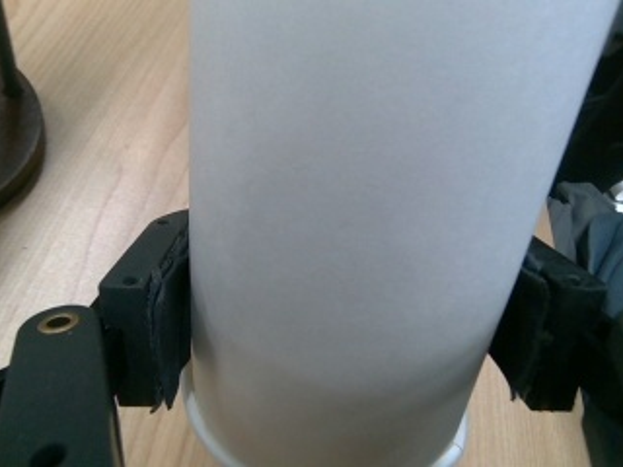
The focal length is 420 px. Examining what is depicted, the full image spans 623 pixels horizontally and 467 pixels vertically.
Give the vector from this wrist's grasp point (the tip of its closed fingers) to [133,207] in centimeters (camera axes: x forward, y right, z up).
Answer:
(7.4, -8.4, 1.8)

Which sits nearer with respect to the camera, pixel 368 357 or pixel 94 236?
pixel 368 357

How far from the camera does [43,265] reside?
0.16 m

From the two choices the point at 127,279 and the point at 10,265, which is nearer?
the point at 127,279

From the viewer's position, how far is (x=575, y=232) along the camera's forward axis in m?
0.31

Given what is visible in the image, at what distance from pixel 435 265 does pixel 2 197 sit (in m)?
0.18

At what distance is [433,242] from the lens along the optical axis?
52mm

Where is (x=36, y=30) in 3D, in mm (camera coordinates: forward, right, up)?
(216, -149, 110)

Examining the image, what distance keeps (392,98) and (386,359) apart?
0.117 ft

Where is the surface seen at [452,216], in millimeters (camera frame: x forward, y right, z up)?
(51, 17, 2)

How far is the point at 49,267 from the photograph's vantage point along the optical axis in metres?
0.16

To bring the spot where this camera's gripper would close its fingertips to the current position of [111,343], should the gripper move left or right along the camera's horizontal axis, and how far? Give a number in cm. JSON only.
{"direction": "left", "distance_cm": 3.4}

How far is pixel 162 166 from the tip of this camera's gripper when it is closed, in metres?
0.12

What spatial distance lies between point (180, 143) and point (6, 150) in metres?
0.08

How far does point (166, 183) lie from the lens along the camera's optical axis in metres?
0.20

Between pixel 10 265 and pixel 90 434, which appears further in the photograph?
pixel 10 265

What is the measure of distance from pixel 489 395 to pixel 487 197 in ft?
0.61

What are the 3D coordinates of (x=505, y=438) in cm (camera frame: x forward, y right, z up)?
(19.8, 8.8, -9.4)

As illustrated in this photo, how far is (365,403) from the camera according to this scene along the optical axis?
65 mm

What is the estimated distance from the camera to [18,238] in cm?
16.2

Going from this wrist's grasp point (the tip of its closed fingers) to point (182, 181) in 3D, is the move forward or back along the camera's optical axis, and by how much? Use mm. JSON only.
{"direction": "forward", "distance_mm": 90}

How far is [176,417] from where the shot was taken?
15.3 cm

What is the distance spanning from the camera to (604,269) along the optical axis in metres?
0.26

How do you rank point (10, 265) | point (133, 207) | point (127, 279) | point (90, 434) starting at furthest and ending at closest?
point (133, 207) > point (10, 265) > point (127, 279) > point (90, 434)

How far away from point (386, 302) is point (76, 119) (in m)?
0.20

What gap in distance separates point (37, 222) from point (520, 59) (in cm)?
18.4

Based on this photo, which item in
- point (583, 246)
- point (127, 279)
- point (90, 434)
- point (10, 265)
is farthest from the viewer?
point (583, 246)
